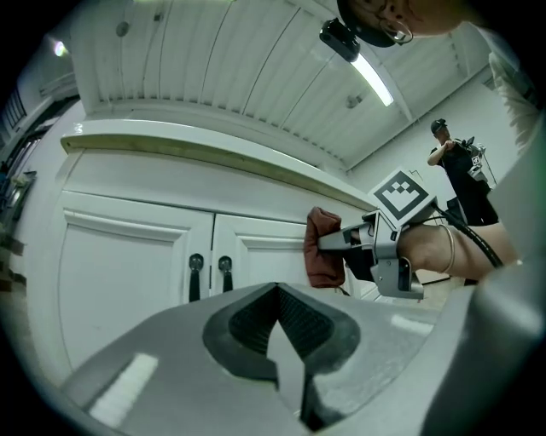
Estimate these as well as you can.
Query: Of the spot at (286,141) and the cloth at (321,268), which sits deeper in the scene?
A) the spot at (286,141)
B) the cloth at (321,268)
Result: A
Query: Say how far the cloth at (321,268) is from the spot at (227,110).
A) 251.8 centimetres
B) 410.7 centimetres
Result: A
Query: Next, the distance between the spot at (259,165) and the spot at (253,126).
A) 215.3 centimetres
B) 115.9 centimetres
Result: A
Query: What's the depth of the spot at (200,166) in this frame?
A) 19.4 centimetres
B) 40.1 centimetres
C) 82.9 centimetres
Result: A
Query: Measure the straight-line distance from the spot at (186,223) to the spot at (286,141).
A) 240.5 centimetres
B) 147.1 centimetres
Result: A
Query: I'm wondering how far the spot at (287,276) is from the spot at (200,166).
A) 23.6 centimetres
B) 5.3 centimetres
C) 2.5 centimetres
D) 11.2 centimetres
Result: A
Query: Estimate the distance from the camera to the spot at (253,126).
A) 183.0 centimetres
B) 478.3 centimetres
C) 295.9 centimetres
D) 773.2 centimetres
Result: A
